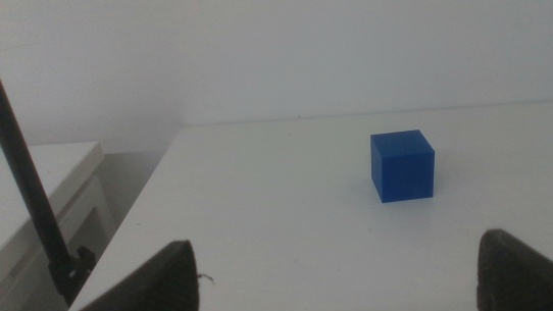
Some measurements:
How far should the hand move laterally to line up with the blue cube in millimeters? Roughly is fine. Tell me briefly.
Approximately 67 millimeters right.
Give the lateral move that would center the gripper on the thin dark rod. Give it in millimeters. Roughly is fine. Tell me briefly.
For the thin dark rod: 281 millimeters left.
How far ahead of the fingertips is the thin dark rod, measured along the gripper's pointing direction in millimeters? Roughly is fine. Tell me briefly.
Something like 289 millimeters.
